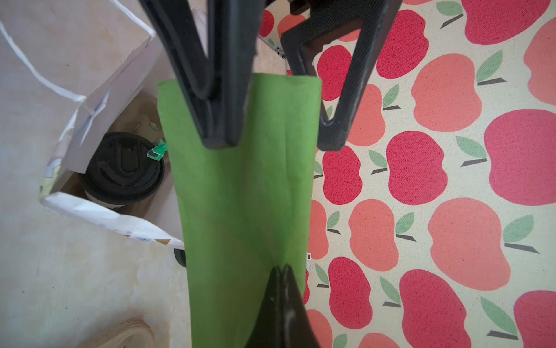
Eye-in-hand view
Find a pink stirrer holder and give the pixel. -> no pink stirrer holder in this image
